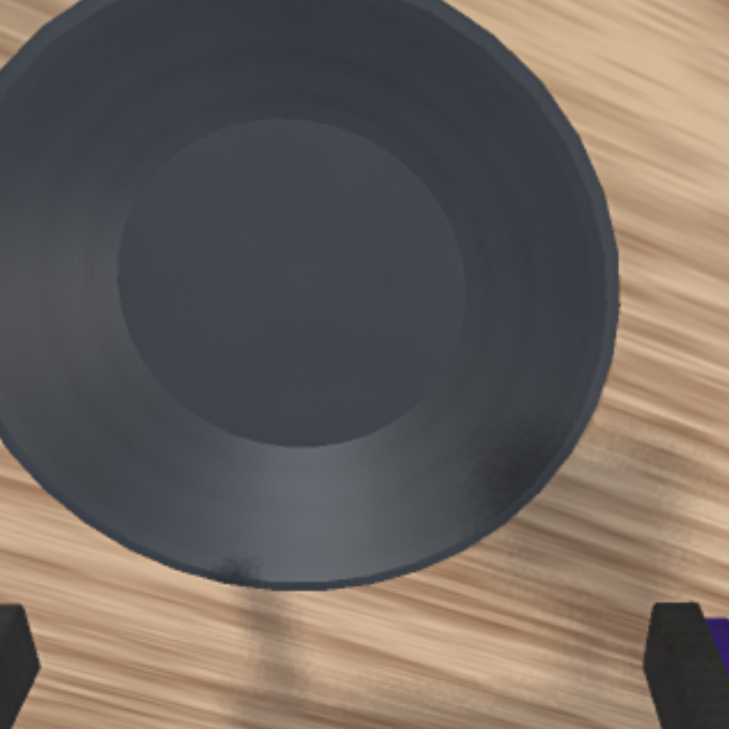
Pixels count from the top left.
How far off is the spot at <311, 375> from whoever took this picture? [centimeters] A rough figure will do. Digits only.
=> 23
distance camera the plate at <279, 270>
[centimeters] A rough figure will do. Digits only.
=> 22
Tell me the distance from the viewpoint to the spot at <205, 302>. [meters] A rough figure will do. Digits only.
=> 0.22
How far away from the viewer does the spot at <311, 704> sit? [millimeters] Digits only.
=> 284
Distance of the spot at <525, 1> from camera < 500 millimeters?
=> Yes
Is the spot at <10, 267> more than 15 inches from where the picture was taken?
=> No
